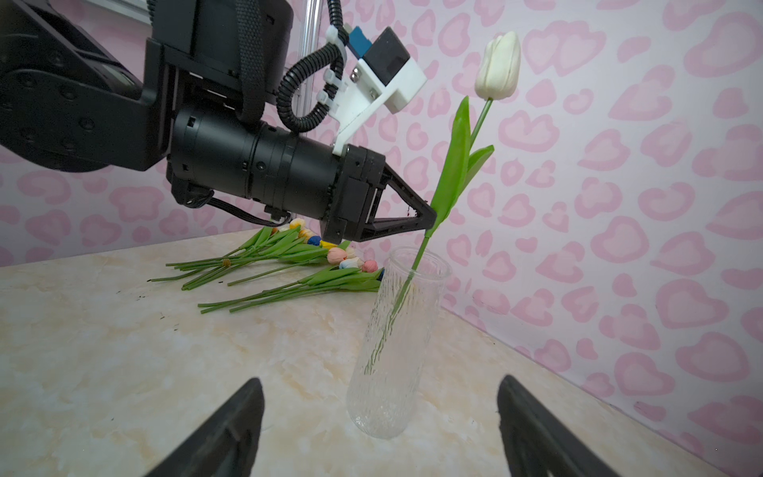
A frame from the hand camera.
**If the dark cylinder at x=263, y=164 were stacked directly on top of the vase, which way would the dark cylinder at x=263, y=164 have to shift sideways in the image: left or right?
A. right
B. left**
A

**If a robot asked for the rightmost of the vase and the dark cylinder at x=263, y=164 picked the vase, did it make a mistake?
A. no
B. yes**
A

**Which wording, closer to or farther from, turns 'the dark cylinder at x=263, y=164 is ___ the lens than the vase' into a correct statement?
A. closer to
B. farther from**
A

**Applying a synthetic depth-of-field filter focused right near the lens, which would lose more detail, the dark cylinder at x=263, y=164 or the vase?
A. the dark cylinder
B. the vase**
B

